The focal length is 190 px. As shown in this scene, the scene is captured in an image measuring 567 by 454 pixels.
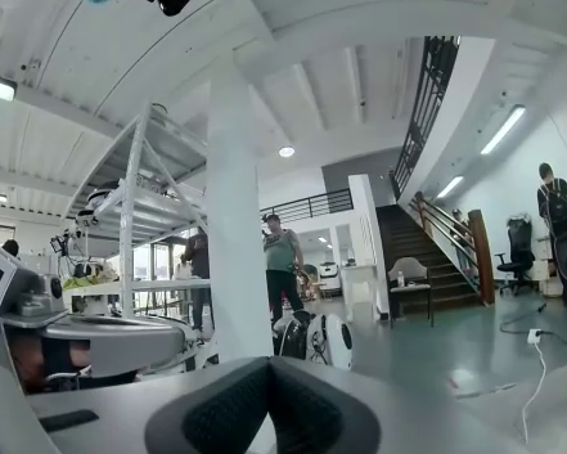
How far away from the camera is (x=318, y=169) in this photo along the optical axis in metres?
6.575

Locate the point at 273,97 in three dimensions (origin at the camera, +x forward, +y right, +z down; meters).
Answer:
(4.662, -0.232, -3.369)

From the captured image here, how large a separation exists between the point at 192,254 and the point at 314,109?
16.981ft

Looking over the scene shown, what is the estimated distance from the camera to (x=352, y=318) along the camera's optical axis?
2368 mm

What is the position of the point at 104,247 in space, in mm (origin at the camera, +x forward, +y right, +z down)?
(1309, -1552, 126)

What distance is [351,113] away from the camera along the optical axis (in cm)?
559.5

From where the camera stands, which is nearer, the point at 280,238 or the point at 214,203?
the point at 214,203

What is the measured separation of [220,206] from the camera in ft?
3.129

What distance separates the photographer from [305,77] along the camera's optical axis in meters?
4.171

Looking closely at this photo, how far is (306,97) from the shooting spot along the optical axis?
477.7cm

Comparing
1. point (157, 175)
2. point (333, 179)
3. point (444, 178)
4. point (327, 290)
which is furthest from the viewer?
point (333, 179)

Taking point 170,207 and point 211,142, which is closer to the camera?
point 170,207

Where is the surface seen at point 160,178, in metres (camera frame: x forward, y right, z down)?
(1.235, -0.865, -0.370)

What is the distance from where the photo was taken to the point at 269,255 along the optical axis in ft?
7.772

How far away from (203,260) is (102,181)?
138.2cm

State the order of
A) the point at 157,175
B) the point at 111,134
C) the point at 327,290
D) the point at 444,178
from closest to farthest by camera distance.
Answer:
the point at 157,175 < the point at 111,134 < the point at 444,178 < the point at 327,290

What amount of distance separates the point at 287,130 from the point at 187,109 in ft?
16.478

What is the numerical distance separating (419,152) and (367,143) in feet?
8.811

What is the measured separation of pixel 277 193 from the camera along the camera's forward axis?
6.857 metres

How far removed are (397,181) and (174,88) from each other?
575.6 cm

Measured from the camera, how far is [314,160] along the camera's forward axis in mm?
6541

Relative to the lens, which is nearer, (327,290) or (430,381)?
(430,381)

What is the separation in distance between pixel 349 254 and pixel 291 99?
15.590ft
